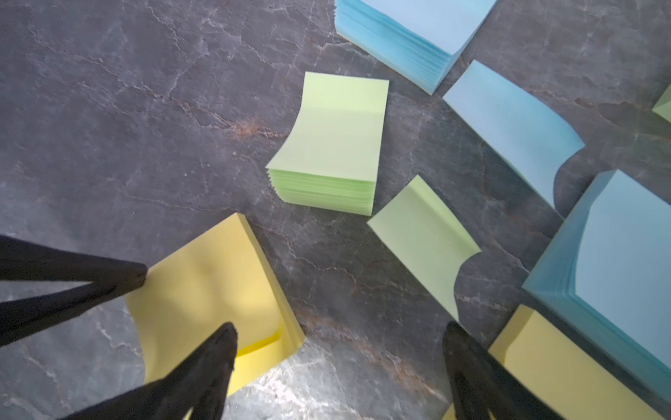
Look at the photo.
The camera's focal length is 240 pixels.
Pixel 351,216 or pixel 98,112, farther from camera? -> pixel 98,112
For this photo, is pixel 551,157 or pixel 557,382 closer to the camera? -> pixel 557,382
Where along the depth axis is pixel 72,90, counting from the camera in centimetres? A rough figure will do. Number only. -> 17
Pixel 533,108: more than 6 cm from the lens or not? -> yes
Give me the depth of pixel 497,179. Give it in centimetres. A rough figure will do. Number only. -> 14
